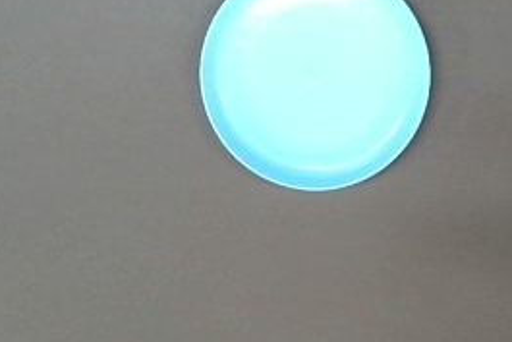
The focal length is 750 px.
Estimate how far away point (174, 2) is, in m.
0.620
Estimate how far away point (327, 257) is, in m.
0.640
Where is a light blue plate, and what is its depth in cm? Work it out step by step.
Position in the image: (313, 76)
Edges: (199, 75), (431, 75)
Size in the image = 431 − 199 = 232 px
Real size ≈ 18.7 cm
Distance from the camera = focal length × real size ÷ size in the image = 750 × 18.7 ÷ 232 = 60.5 cm
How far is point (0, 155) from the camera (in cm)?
65.5
